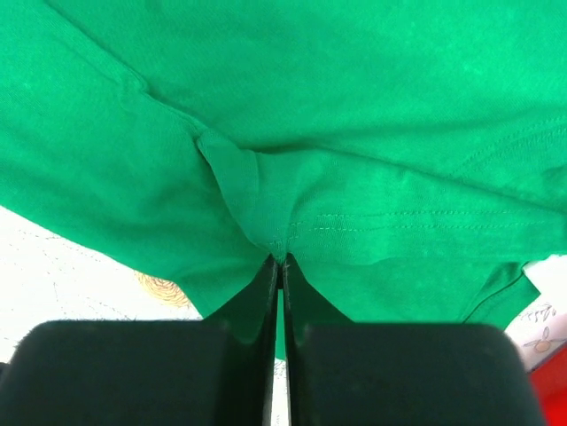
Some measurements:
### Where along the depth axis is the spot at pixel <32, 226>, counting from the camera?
18.4 centimetres

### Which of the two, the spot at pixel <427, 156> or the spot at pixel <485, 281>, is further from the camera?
the spot at pixel <485, 281>

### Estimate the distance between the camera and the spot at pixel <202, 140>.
15.6 centimetres

